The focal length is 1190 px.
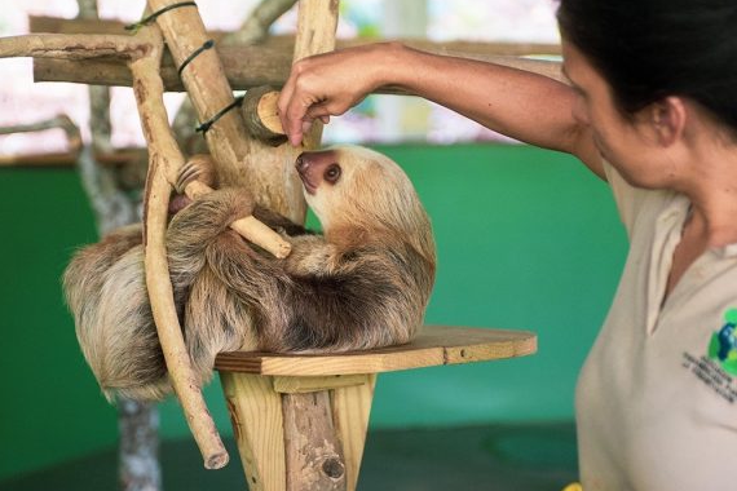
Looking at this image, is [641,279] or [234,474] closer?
[641,279]

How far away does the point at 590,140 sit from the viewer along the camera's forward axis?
1512 mm

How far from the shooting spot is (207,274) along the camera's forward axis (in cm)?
161

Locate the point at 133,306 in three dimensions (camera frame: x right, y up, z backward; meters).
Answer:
(-0.32, -0.08, -1.63)

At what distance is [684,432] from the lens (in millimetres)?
1070

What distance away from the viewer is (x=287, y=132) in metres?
1.59

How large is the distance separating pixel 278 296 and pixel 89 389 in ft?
10.3

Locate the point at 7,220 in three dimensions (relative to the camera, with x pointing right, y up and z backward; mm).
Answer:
(-1289, 90, -4223)

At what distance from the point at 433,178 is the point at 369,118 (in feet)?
2.52

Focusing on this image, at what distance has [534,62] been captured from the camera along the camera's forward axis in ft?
5.98

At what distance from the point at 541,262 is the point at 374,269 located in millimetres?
3442

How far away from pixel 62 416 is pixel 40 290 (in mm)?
503

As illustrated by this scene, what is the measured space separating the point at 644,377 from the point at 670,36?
326 millimetres

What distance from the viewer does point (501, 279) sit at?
5005 millimetres

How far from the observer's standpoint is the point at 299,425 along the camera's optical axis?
5.33 ft

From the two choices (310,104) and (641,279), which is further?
(310,104)

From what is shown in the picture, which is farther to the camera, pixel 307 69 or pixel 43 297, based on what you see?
pixel 43 297

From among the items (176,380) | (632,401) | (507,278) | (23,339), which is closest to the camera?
(632,401)

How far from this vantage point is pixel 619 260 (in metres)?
5.05

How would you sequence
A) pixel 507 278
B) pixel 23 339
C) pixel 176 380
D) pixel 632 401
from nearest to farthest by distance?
pixel 632 401 → pixel 176 380 → pixel 23 339 → pixel 507 278

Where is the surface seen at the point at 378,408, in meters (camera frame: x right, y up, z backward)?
(0.04, -0.68, -4.95)

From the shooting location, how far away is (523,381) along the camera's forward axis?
5075mm

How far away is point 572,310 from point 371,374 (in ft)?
11.4
